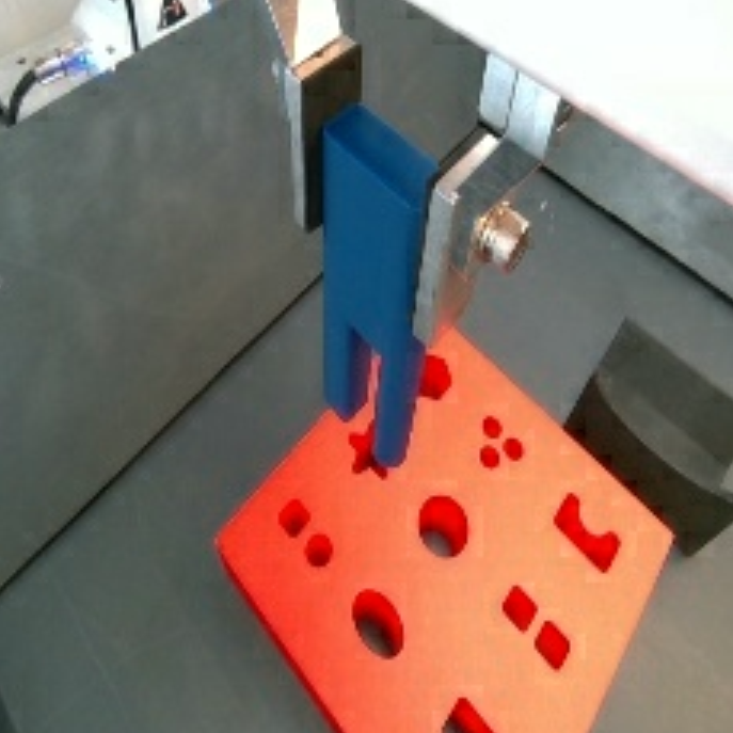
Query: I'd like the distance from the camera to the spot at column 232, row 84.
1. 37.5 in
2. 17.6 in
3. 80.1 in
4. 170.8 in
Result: 2.
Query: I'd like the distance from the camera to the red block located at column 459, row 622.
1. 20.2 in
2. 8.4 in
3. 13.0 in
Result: 3.
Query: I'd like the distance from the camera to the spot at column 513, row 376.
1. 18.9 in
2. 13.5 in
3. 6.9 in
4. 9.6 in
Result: 1.
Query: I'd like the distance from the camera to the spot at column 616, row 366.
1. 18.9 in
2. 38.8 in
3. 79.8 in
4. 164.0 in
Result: 1.
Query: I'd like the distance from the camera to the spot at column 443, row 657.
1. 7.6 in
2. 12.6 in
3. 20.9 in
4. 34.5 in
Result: 2.
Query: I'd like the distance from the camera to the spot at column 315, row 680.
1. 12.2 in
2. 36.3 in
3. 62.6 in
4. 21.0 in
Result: 1.
